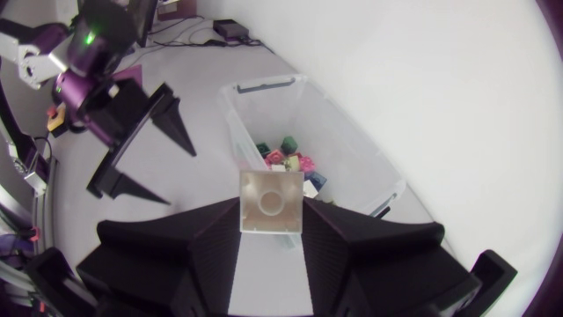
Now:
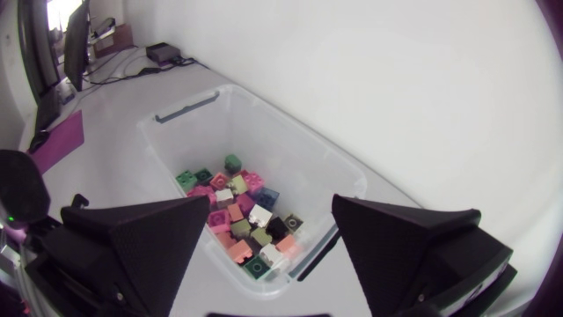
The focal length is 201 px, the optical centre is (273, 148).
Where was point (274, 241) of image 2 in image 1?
hidden
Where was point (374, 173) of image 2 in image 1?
[407, 185]
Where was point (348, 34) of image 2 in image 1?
[412, 54]
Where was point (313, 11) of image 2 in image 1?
[385, 25]
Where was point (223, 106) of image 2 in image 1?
[296, 92]
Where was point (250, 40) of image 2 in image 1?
[321, 36]
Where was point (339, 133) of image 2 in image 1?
[385, 141]
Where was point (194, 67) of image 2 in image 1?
[261, 49]
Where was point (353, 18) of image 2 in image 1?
[418, 41]
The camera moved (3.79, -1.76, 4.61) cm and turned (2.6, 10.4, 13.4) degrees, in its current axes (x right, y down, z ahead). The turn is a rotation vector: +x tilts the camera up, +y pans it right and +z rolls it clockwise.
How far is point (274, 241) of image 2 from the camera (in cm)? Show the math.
Same point in image 1: hidden, so can't triangulate
Estimated depth: about 30.8 cm
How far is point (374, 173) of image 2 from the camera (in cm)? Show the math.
Same point in image 1: (407, 185)
Lens distortion: too large to triangulate
Estimated depth: about 48.2 cm
